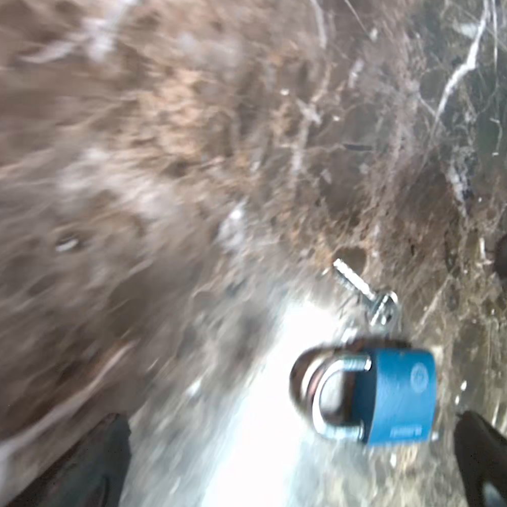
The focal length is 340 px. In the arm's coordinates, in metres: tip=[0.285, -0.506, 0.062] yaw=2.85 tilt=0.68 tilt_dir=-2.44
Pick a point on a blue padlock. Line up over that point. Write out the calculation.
Blue padlock: pixel (395, 386)
Spot straight below the gripper: (243, 386)
Offset right in the image: about 0.062 m
Offset up in the image: about -0.004 m
Image right, in the arm's axes = (cos(yaw), sin(yaw)) = (cos(2.85), sin(2.85)) = (-0.958, 0.287)
Image up, in the arm's axes = (-sin(yaw), cos(yaw)) = (-0.287, -0.958)
Move = offset right * image right + offset up * image up = 0.062 * (-0.958, 0.287) + (-0.004) * (-0.287, -0.958) = (-0.058, 0.022) m
Target = tip + move = (0.285, -0.506) + (-0.058, 0.022) = (0.227, -0.484) m
Distance to move = sqrt((-0.058)^2 + 0.022^2) = 0.062 m
Already lined up (within 0.02 m)? 0.062 >= 0.02, so no
